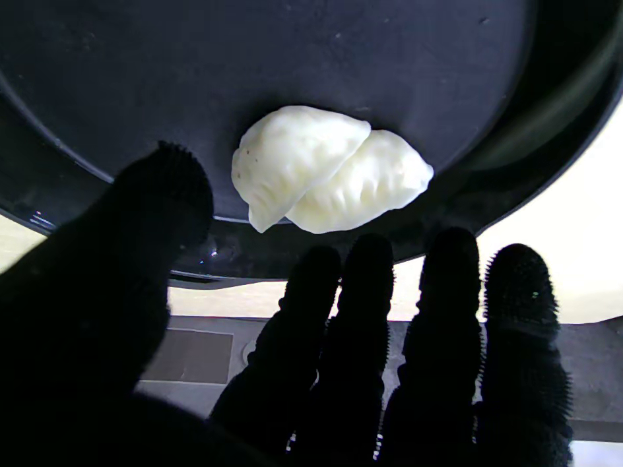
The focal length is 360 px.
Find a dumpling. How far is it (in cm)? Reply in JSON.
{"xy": [298, 144], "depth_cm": 13.8}
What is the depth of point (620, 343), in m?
0.460
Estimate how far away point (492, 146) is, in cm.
15.4
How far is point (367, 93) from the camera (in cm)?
13.4
